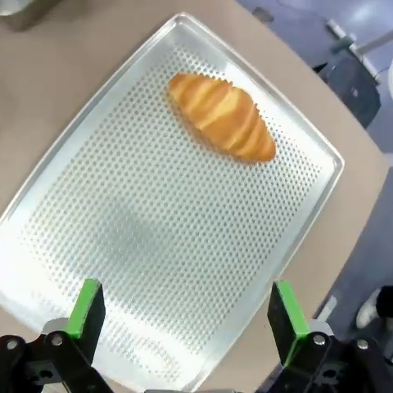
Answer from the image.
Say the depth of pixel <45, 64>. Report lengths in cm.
29.4 centimeters
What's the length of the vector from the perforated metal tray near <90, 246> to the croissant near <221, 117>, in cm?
19.7 centimeters
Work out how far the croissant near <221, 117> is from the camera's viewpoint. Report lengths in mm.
301 millimeters
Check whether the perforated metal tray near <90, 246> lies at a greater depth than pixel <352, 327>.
no
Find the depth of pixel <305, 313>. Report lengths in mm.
383 millimeters
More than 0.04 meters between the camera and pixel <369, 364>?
yes
